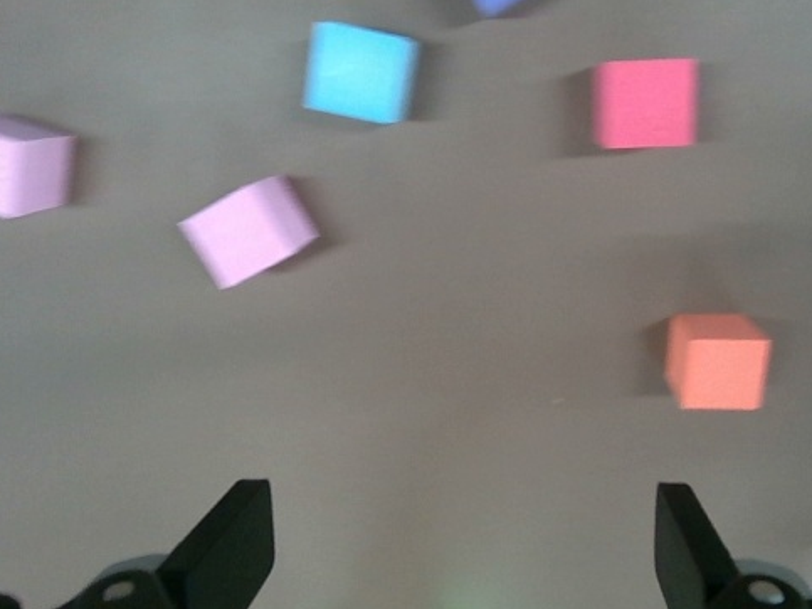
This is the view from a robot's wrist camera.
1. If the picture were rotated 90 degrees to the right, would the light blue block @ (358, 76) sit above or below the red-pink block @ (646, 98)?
above
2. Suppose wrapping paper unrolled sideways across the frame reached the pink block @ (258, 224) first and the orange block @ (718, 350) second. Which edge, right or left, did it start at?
left
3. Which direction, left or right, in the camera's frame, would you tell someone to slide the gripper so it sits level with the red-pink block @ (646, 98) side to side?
right
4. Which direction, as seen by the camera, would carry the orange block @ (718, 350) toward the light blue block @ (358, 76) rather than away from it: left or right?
left
